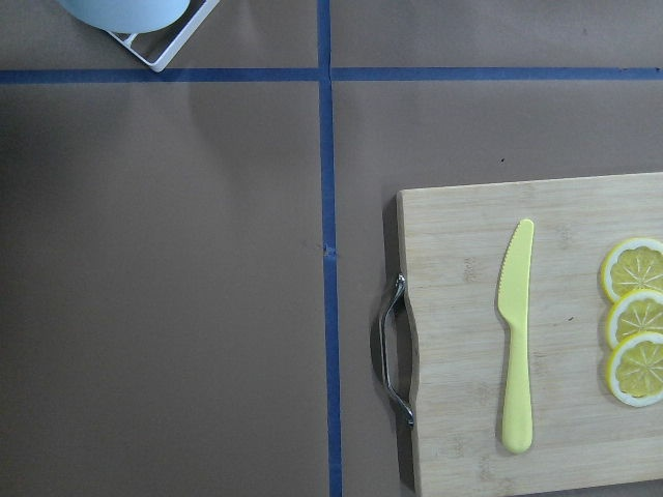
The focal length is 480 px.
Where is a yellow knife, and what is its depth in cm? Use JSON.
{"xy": [514, 276], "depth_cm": 36.2}
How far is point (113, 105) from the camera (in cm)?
35.5
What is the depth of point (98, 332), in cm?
35.6
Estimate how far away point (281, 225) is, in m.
0.365
